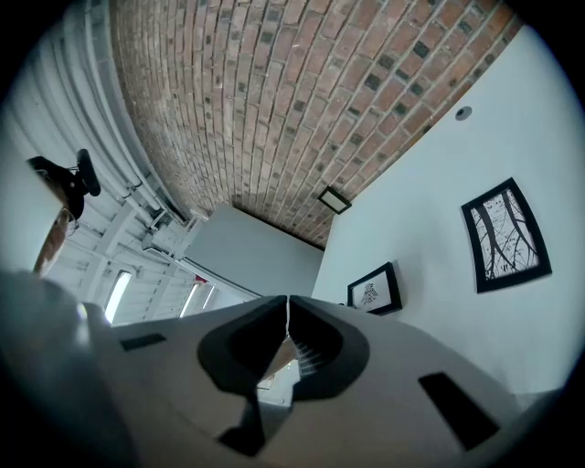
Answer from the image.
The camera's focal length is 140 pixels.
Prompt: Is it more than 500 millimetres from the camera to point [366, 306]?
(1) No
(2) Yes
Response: (1)

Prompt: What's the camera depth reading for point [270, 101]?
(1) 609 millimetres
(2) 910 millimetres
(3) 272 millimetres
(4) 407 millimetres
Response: (4)

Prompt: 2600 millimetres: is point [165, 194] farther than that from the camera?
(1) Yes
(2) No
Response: (2)

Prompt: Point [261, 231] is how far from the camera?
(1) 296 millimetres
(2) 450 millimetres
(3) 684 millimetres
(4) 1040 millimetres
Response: (4)

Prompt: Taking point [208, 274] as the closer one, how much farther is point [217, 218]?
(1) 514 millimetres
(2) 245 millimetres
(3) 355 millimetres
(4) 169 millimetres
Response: (4)

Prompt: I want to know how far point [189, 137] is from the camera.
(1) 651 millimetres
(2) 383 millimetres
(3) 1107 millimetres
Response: (1)

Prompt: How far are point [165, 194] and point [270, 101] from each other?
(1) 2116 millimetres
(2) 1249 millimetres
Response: (1)

